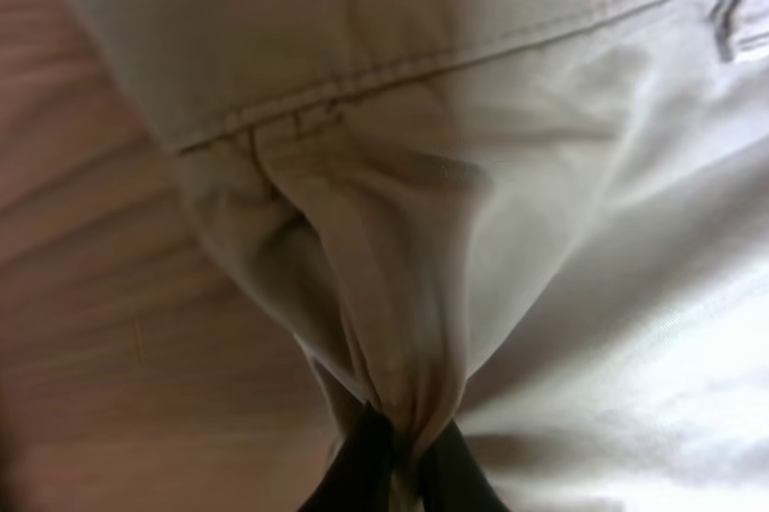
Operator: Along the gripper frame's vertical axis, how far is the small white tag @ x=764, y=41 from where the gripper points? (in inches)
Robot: In gripper coordinates, the vertical correction needed to align with the small white tag @ x=764, y=41 is 2.8in up.
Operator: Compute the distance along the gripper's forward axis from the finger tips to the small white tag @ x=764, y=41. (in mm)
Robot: Counting only the direction the gripper points, the small white tag @ x=764, y=41 is ahead of the jaw tips by 49mm.
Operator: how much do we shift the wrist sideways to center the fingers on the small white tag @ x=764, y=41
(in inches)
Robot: Centering the tool tip on the small white tag @ x=764, y=41 calls for a sideways translation of 3.3in right.
